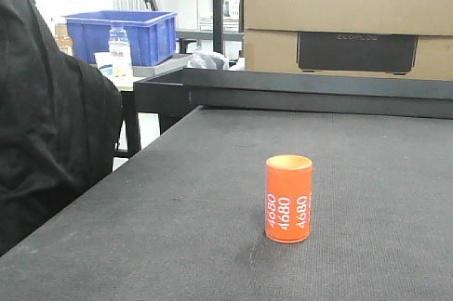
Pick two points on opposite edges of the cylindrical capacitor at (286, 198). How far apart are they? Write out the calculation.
Physical size ≈ 4.3 cm
Edge pixels: (266, 198), (311, 199)
Apparent size = √((311 - 266)² + (199 - 198)²) = 45 px
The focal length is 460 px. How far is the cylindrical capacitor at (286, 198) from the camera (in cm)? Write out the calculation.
Distance from the camera = focal length × physical size / apparent size = 460 × 4.3 / 45 = 44.0 cm
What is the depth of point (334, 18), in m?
0.968
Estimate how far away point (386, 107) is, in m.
0.999
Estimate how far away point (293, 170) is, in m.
0.424
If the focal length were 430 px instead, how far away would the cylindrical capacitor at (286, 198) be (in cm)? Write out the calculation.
Distance from the camera = focal length × physical size / apparent size = 430 × 4.3 / 45 = 41.1 cm
